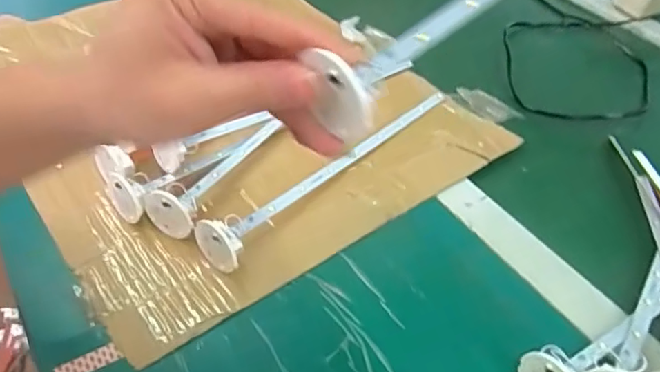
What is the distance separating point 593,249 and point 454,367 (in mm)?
165

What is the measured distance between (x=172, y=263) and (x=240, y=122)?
14.0cm

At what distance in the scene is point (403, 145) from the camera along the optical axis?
1.596 feet

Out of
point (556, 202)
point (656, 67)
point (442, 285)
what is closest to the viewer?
point (442, 285)

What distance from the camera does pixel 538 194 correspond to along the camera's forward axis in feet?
1.567

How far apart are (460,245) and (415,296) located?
0.205 feet

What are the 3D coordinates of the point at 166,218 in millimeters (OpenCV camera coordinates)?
(-115, 23, 389)

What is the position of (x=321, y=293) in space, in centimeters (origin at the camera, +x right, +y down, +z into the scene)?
(-0.6, 7.3, 37.5)

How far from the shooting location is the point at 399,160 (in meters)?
0.471

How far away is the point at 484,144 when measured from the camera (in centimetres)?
49.2

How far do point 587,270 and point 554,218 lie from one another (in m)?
0.062

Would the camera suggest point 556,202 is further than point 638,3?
No

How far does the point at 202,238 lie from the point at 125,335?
76 mm

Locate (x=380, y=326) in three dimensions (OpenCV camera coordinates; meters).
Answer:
(0.033, 0.091, 0.358)

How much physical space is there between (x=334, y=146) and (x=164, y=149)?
0.221 m

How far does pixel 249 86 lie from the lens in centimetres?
21.6

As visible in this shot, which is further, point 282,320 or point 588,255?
point 588,255

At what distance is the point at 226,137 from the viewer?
45.8cm

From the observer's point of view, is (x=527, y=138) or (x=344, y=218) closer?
(x=344, y=218)

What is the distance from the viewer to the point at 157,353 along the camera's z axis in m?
0.335

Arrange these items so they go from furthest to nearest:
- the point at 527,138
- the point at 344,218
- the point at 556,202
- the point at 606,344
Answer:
1. the point at 527,138
2. the point at 556,202
3. the point at 344,218
4. the point at 606,344

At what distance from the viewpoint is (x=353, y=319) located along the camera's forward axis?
362 mm

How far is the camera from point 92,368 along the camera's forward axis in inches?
12.90
